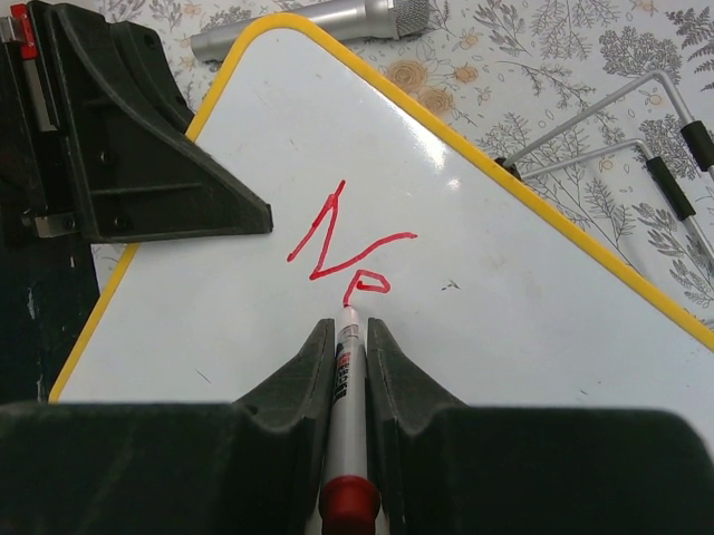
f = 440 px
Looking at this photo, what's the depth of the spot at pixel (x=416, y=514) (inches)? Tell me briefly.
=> Approximately 2.2 inches.
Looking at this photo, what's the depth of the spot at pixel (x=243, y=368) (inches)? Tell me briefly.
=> Approximately 8.7 inches.
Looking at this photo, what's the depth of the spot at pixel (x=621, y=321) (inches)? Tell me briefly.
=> Approximately 6.8 inches.
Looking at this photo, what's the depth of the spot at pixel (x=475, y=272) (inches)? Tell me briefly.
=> Approximately 7.2 inches.
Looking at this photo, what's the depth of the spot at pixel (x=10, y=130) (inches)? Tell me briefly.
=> Approximately 7.7 inches.
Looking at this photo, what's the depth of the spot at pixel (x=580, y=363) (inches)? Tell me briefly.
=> Approximately 7.1 inches.
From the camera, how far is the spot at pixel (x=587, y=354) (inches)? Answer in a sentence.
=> The spot at pixel (x=587, y=354) sits about 7.0 inches away.
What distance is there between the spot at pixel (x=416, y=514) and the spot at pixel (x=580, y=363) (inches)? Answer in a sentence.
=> The distance is about 5.9 inches.
